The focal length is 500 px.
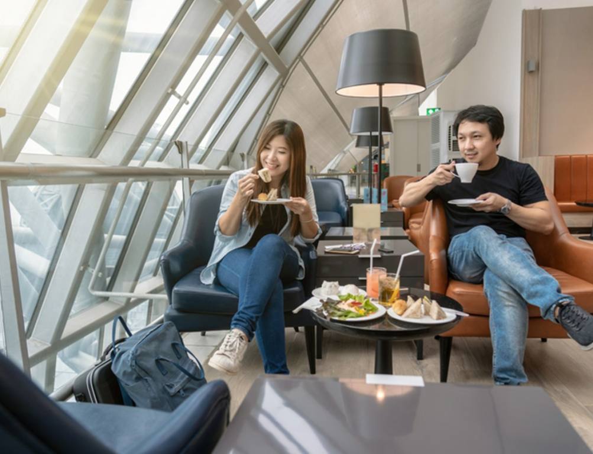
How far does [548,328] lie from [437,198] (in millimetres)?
854

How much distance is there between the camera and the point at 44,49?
276 cm

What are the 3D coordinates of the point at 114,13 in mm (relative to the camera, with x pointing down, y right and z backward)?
(-1397, -1193, -3256)

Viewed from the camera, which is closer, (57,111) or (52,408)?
(52,408)

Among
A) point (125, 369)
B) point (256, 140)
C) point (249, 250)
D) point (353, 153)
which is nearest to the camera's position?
point (125, 369)

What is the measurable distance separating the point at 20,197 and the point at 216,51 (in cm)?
347

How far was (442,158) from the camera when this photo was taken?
29.0 feet

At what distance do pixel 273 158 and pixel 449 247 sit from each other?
0.99 metres

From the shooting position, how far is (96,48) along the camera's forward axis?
11.0 ft

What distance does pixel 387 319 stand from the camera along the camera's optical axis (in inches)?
63.1

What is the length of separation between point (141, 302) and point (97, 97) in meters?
1.49

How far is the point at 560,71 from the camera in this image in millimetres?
6453

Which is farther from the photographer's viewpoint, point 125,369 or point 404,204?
point 404,204

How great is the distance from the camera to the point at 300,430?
3.39 feet

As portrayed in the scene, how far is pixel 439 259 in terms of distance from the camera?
2.37 m

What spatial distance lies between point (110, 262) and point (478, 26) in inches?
424

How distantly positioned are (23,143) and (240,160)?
178 inches

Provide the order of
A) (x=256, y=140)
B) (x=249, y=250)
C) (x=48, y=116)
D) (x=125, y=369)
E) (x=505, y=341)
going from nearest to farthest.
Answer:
1. (x=125, y=369)
2. (x=505, y=341)
3. (x=249, y=250)
4. (x=48, y=116)
5. (x=256, y=140)

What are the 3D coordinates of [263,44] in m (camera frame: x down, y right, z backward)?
(-2.10, -0.38, -5.71)

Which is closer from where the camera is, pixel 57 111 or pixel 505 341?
pixel 505 341

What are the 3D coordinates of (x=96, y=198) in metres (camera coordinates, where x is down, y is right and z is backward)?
(-0.14, -0.95, -2.35)

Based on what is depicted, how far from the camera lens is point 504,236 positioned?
2.38m

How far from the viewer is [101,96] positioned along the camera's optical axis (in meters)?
3.49
